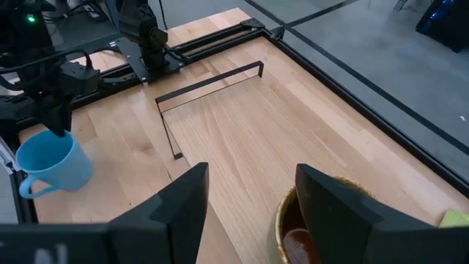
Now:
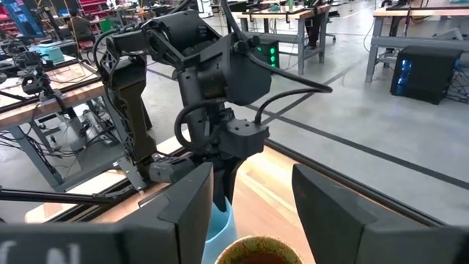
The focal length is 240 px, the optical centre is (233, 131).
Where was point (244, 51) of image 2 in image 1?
moved
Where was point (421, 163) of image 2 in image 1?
[416, 110]
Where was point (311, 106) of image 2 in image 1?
[327, 24]
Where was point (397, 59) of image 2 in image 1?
out of view
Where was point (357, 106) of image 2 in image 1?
[376, 36]
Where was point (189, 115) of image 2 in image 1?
moved
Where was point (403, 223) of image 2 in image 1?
on the gripper
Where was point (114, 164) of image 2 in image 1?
[111, 44]
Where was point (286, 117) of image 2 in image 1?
[298, 31]
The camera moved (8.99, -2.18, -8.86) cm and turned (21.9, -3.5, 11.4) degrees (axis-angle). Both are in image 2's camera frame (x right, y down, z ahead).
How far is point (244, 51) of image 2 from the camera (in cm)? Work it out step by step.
Match in image 1: it moved, so can't triangulate
Depth by eye ≈ 25.5 cm
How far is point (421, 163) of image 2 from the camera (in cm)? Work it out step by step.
Match in image 1: (416, 110)
Lens distortion: small
Without the rotation = (416, 110) rotated by (-21.9, 3.5, -11.4) degrees = (444, 164)
Parallax in x = 444 − 421 = 23 px
Pixels from centre = 444 − 233 = 211 px
Depth = (focal length × move right − pixels from centre × move ahead) ÷ parallax = (240 × 8.99 − 211 × (-8.86)) ÷ 23 = (2157.6 − (-1869.46)) ÷ 23 = 4027.06 ÷ 23 = 175.1 cm
